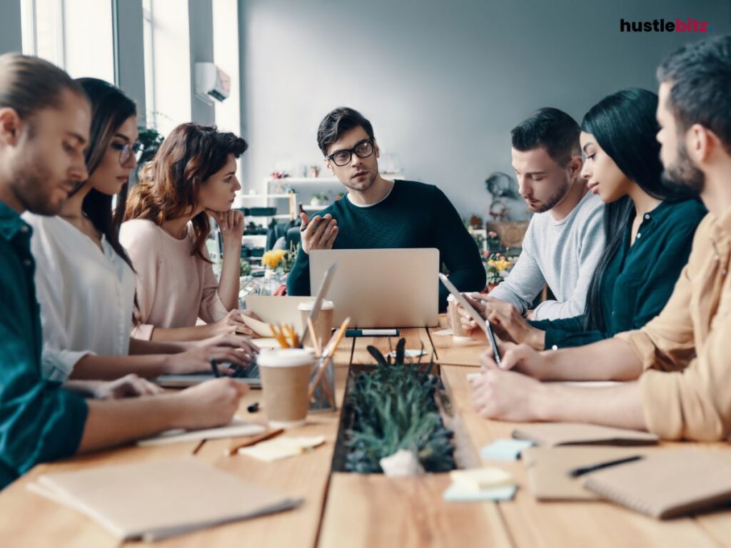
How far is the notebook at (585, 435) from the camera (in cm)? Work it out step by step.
Edges: (511, 435), (655, 435)
Physical size ≈ 21.1 cm
Size in pixels = 655 - 511 = 144 px
Focal length ≈ 780 px
Depth = focal length * physical size / size in pixels = 780 * 21.1 / 144 = 114.3 cm
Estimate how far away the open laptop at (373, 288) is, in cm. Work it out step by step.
Edges: (310, 289), (438, 288)
Physical size ≈ 37.2 cm
Size in pixels = sqrt((438 - 310)^2 + (289 - 288)^2) = 128 px
Depth = focal length * physical size / size in pixels = 780 * 37.2 / 128 = 226.7 cm
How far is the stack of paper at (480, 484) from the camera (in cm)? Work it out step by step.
Edges: (445, 489), (516, 489)
Physical size ≈ 8.7 cm
Size in pixels = 516 - 445 = 71 px
Depth = focal length * physical size / size in pixels = 780 * 8.7 / 71 = 95.6 cm
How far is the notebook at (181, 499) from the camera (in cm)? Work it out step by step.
Edges: (31, 484), (299, 503)
Physical size ≈ 31.4 cm
Size in pixels = sqrt((299 - 31)^2 + (503 - 484)^2) = 269 px
Depth = focal length * physical size / size in pixels = 780 * 31.4 / 269 = 91.0 cm
